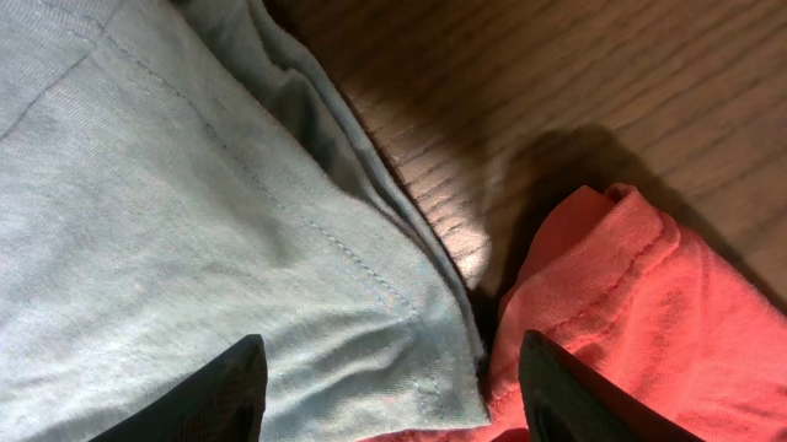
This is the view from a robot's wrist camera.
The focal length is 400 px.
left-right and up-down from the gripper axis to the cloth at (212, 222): Left by 5.1 cm; up by 2.3 cm
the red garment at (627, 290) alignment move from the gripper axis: Right by 5.9 cm; up by 1.4 cm
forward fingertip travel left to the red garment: 1.1 cm
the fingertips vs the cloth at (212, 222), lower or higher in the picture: Lower
